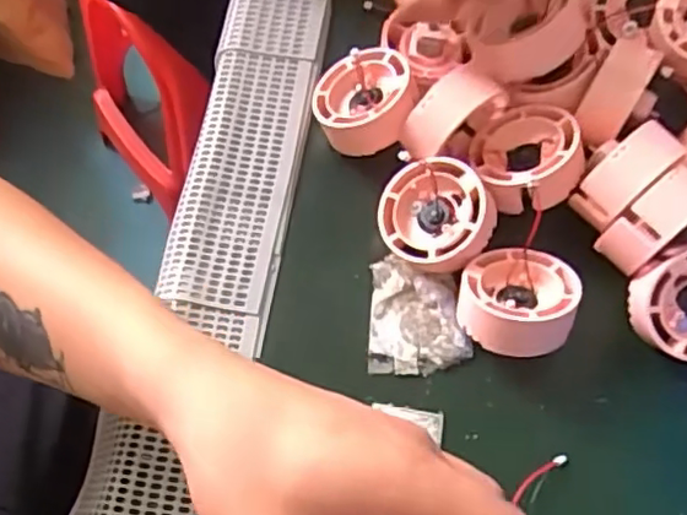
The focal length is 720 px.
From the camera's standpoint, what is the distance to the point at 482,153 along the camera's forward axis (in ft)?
1.31

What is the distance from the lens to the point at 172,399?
9.60 inches

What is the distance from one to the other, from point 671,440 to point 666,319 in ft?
0.20

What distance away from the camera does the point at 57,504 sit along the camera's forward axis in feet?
1.43

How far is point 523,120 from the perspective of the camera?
40.5cm

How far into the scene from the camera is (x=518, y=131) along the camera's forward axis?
40.6 centimetres

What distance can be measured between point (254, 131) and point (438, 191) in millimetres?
141

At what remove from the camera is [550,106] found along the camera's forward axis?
1.319 feet

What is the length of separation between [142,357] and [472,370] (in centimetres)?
18.5

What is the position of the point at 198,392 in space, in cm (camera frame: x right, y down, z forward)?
(-5.1, 4.8, 24.4)

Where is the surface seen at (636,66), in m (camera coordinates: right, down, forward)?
(0.143, -0.092, 0.384)

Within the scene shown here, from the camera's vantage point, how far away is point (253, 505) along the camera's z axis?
223mm

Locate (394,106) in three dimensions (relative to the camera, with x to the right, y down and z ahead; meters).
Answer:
(0.024, -0.076, 0.387)

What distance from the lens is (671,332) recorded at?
14.26 inches

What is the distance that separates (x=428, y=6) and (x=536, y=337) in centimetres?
17.0

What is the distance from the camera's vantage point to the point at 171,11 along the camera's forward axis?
684 millimetres
